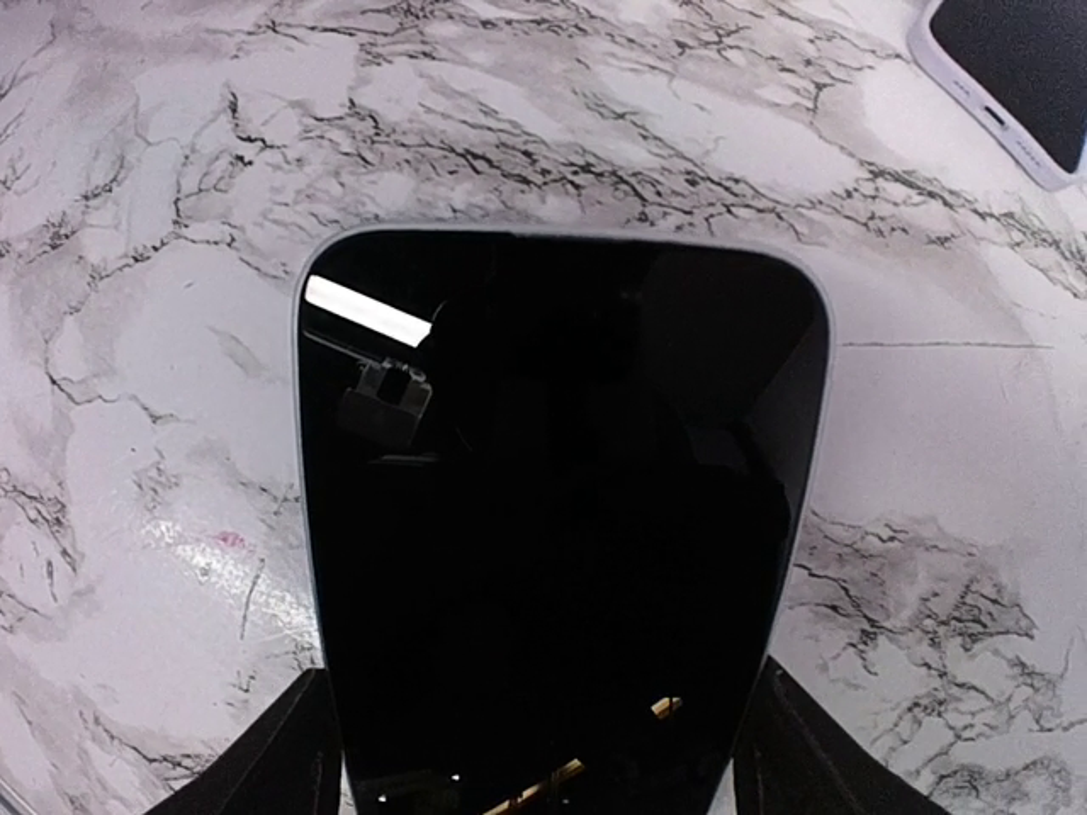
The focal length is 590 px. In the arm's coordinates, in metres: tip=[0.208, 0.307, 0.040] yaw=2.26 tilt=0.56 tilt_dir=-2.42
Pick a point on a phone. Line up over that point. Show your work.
Phone: at (960, 38)
Going straight down, the gripper lands at: (536, 669)
Gap right in the image ≈ 0.140 m
Gap up in the image ≈ 0.170 m
Image right, in the arm's axes = (cos(yaw), sin(yaw)) = (cos(2.26), sin(2.26)) = (-0.636, 0.772)
Image up, in the arm's axes = (-sin(yaw), cos(yaw)) = (-0.772, -0.636)
Move = gap right × image right + gap up × image up = 0.140 × (-0.636, 0.772) + 0.170 × (-0.772, -0.636) = (-0.220, 0.000) m
Goal = tip + move = (0.208, 0.307) + (-0.220, 0.000) = (-0.012, 0.307) m
Length of the move = √((-0.220)² + 0.000²) = 0.220 m
Lined up before moving (within 0.02 m)? 0.220 ≥ 0.02, so no
